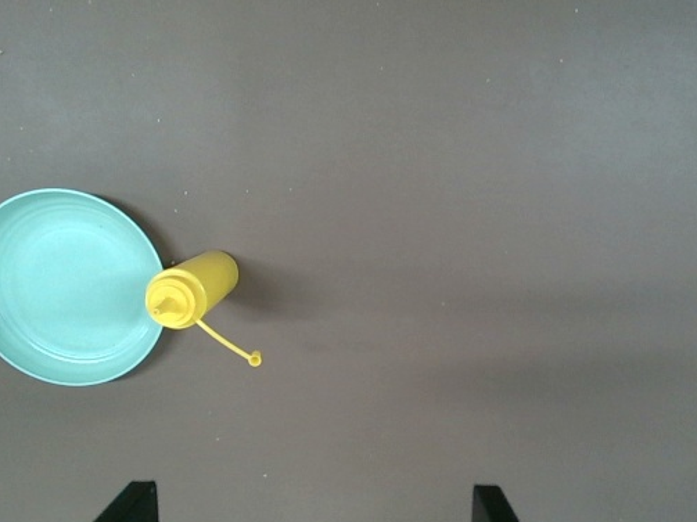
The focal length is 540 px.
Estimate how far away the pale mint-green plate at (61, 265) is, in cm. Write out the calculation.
Real size: about 19.7 cm
Edge pixels: (59, 384), (64, 190)
Size in the image = sqrt((64 - 59)^2 + (384 - 190)^2) = 194 px
Distance from the camera = focal length * real size / size in the image = 540 * 19.7 / 194 = 54.8 cm
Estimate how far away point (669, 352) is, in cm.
57.8
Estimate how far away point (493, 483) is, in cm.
60.9
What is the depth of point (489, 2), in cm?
49.9
